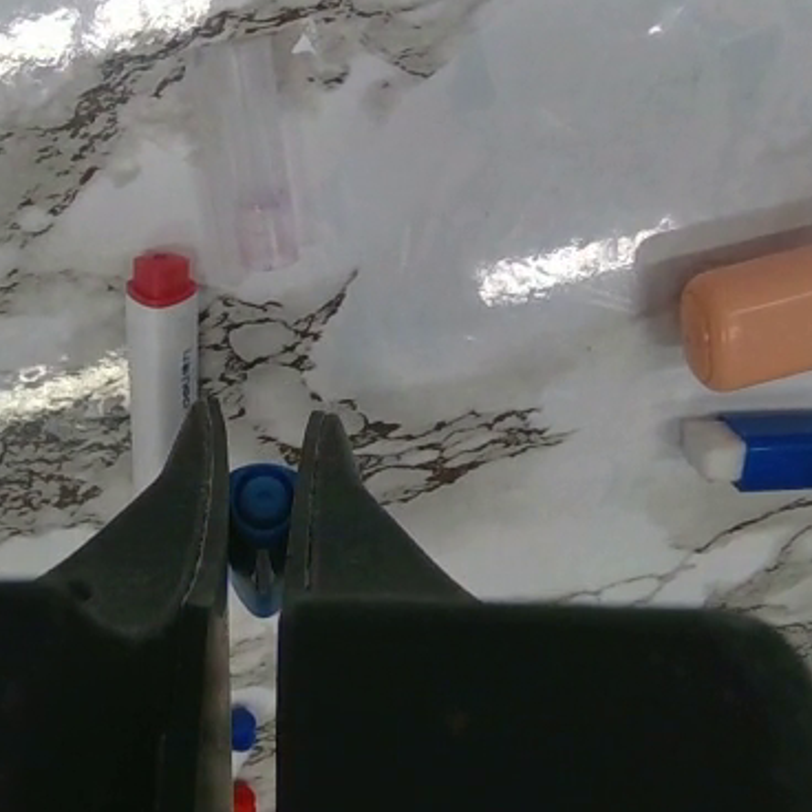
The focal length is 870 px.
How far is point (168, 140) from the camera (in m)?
0.156
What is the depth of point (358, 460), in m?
0.183
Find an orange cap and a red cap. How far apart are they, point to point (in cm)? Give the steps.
Orange cap: at (806, 305), depth ≈ 15.4 cm
Red cap: at (159, 276), depth ≈ 15.7 cm
Gap in the image plane ≈ 11.7 cm
Depth gap = 15.7 - 15.4 = 0.3 cm
Straight-line distance = sqrt(gap in the image plane^2 + depth gap^2) = sqrt(11.7^2 + 0.3^2) = 11.7 cm
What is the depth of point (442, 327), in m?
0.172
